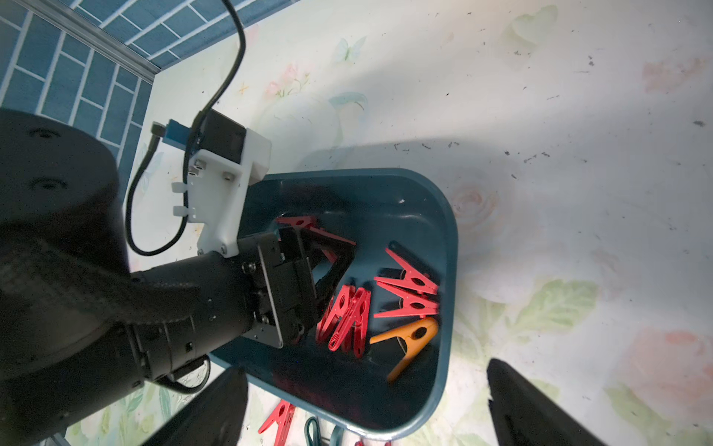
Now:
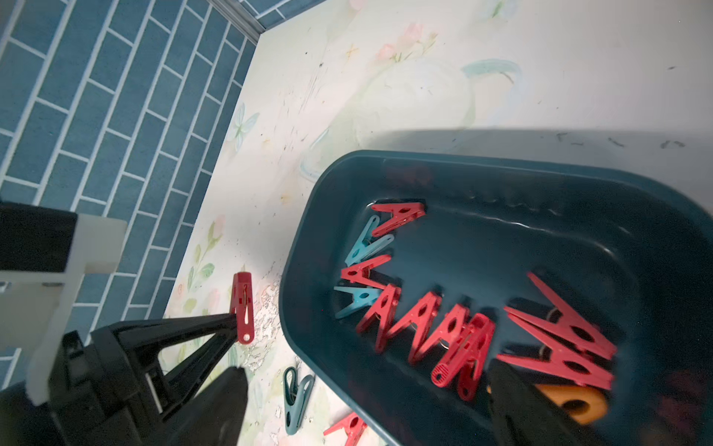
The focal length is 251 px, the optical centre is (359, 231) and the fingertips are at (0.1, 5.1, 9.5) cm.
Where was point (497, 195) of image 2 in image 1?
[362, 197]
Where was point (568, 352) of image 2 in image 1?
[412, 297]
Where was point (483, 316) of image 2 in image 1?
[362, 288]
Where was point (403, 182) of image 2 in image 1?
[294, 197]
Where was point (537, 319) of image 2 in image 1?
[394, 280]
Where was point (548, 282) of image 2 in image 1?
[398, 251]
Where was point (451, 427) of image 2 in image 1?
[352, 382]
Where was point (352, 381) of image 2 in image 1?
[277, 374]
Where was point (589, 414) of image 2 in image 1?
[427, 334]
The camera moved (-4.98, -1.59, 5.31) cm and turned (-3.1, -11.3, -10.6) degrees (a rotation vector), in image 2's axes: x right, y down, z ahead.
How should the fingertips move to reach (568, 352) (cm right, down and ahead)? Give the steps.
Match in image 1: (412, 297)
Lens distortion: small
With the camera's turn undone = (412, 297) rotated by (3.1, 11.3, 10.6) degrees = (452, 300)
Shift in x = 452 - 568 = -116 px
Pixels from centre = 452 - 359 = 93 px
Depth = (focal length · move right - pixels from centre · move ahead) / shift = (251 · (-4.98) - 93 · 5.31) / (-116) = (-1249.98 - 493.83) / (-116) = -1743.81 / (-116) = 15.0 cm
Right of the camera ≈ 12.5 cm
Down from the camera ≈ 6.8 cm
Offset = (right, down, depth) - fingertips = (12.5, 6.8, 15.0) - (0.1, 5.1, 9.5) = (12.4, 1.7, 5.5) cm
Between the fingers? no
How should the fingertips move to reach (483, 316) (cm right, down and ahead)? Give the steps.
Match in image 1: (362, 288)
Lens distortion: small
With the camera's turn undone = (362, 288) rotated by (3.1, 11.3, 10.6) degrees = (402, 279)
Shift in x = 402 - 483 = -81 px
Pixels from centre = 402 - 359 = 43 px
Depth = (focal length · move right - pixels from centre · move ahead) / shift = (251 · (-4.98) - 43 · 5.31) / (-81) = (-1249.98 - 228.33) / (-81) = -1478.31 / (-81) = 18.3 cm
Right of the camera ≈ 9.0 cm
Down from the camera ≈ 5.8 cm
Offset = (right, down, depth) - fingertips = (9.0, 5.8, 18.3) - (0.1, 5.1, 9.5) = (8.9, 0.7, 8.8) cm
Between the fingers? no
